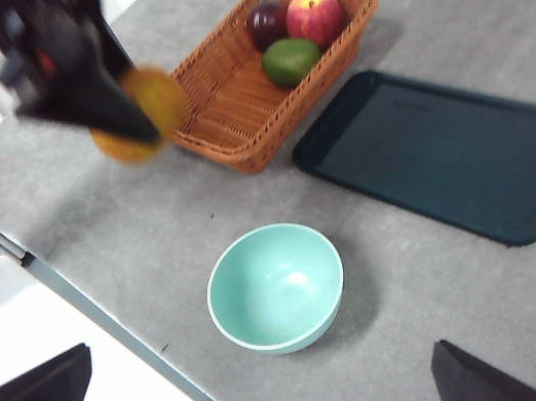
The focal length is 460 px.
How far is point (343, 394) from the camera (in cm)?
38.0
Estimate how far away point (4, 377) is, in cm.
48.7
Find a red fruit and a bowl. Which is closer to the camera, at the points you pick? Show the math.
Red fruit: at (316, 21), depth ≈ 54.8 cm
Bowl: at (275, 284), depth ≈ 44.6 cm
Compare the depths: 44.6 < 54.8
Closer: bowl
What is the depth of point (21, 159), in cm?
69.8
